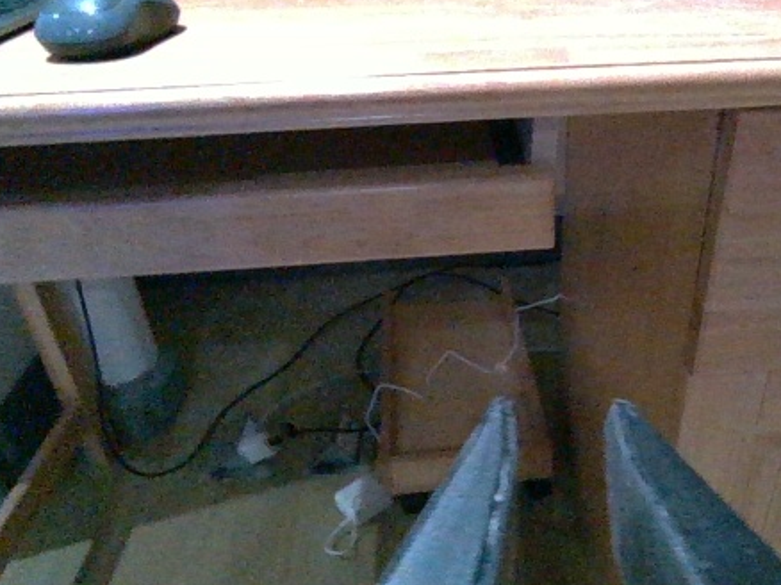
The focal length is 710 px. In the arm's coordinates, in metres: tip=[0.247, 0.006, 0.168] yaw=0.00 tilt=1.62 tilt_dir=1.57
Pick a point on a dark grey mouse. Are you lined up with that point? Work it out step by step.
Dark grey mouse: pixel (93, 18)
Where the gripper would land if it went straight down: (551, 581)
Error right in the image: about -0.232 m
Error up in the image: about 0.329 m
Image right, in the arm's axes = (cos(yaw), sin(yaw)) = (cos(0.00), sin(0.00)) = (1.000, 0.000)
Image up, in the arm's axes = (-sin(yaw), cos(yaw)) = (0.000, 1.000)
Move = error right * image right + error up * image up = -0.232 * (1.000, 0.000) + 0.329 * (0.000, 1.000) = (-0.232, 0.329) m
New position = tip + move = (0.247, 0.006) + (-0.232, 0.329) = (0.015, 0.335) m
Distance to move = sqrt((-0.232)^2 + 0.329^2) = 0.403 m
Lined up (within 0.02 m)? 0.403 >= 0.02, so no
